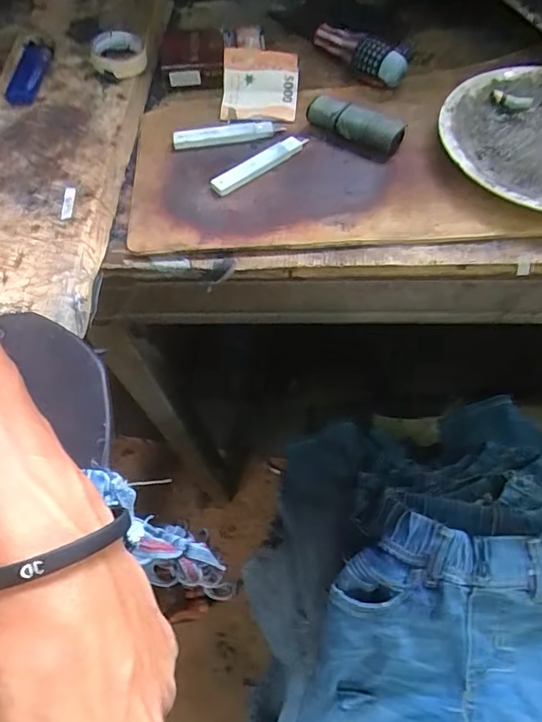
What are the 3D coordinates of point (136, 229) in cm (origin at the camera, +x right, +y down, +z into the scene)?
(-10.2, -10.0, 37.4)

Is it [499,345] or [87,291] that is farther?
[499,345]

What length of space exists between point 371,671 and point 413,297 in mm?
373

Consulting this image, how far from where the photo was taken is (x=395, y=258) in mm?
355

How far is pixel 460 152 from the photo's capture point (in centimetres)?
38.1

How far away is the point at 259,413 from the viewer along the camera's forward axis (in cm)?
113.4

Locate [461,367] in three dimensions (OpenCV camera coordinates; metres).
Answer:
(0.410, 0.015, 1.056)

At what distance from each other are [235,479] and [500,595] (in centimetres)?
69.7

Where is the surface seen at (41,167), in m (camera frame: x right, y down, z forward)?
(-0.180, -0.152, 0.387)

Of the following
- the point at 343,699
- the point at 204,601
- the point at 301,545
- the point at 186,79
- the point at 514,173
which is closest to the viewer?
the point at 514,173

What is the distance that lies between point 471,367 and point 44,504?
100.1 centimetres

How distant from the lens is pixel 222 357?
1.099m

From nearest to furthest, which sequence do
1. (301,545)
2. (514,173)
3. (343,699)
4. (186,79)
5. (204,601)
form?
(514,173)
(186,79)
(343,699)
(301,545)
(204,601)

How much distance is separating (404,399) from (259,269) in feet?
2.711

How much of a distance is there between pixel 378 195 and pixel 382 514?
296 mm

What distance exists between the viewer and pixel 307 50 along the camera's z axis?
48.8cm

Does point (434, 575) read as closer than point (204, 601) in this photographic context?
Yes

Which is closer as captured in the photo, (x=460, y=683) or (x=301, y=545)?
(x=460, y=683)

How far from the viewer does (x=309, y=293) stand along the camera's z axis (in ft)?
1.311

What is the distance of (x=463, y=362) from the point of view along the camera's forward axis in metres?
1.050

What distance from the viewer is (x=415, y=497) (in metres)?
0.509

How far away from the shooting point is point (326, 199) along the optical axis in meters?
0.388

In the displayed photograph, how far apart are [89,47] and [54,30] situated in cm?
6.7
